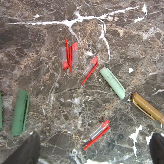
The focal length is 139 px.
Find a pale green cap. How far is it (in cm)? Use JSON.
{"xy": [112, 82], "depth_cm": 23.5}
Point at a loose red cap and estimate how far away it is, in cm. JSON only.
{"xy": [97, 133], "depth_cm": 21.3}
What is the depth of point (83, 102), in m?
0.227
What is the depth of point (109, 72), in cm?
23.9
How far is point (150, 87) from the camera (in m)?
0.259
